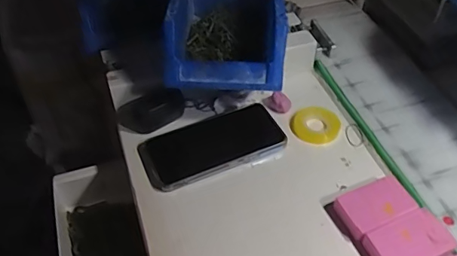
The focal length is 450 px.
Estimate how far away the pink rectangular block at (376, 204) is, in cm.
43.2
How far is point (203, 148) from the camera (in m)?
0.487
